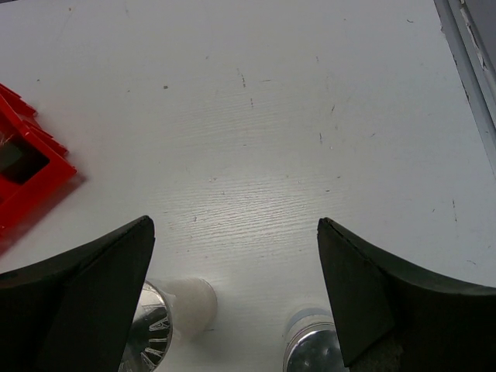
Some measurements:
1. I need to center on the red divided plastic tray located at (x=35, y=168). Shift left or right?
Left.
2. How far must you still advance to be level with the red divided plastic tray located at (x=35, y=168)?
19 cm.
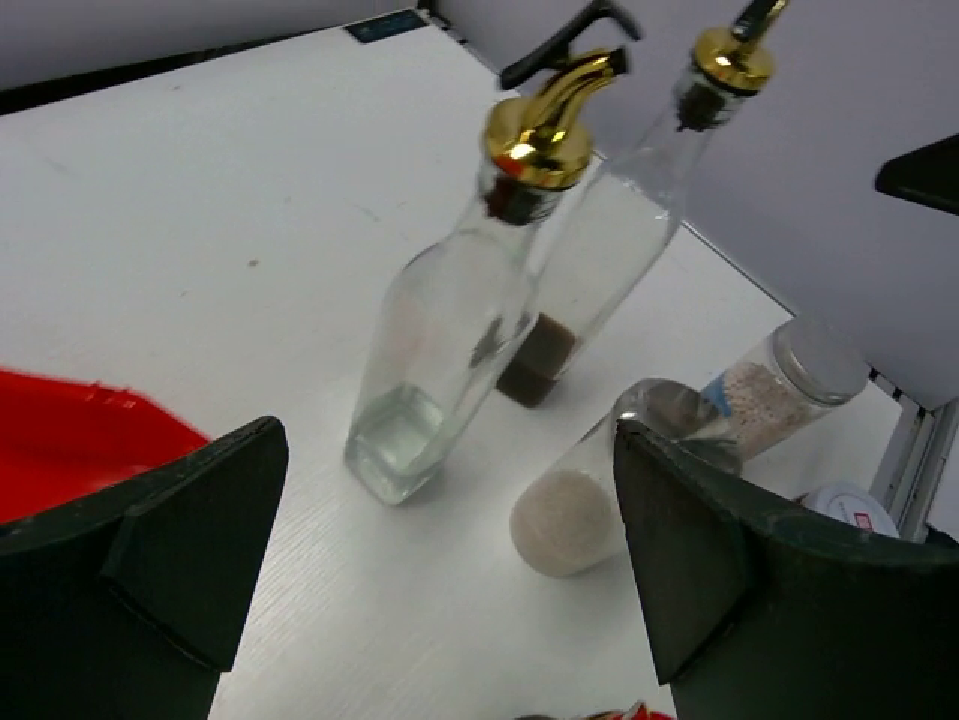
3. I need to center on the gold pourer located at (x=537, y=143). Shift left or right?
Right.
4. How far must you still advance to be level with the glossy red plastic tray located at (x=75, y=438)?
8 cm.
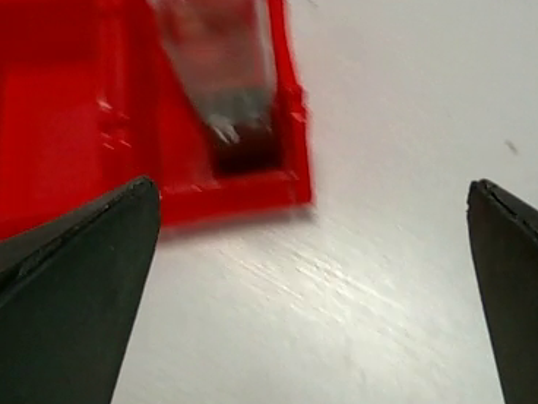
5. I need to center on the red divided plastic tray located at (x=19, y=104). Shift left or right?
Left.
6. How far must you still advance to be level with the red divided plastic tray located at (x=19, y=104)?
21 cm.
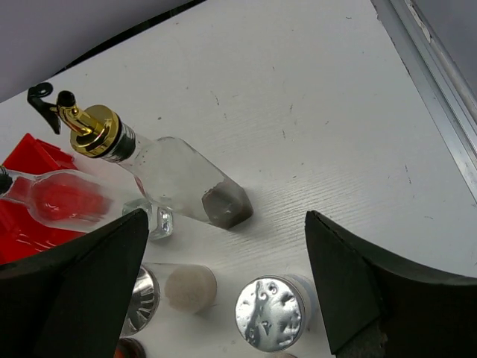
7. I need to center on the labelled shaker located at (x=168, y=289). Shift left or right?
Left.
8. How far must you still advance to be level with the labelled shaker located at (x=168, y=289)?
2 cm.
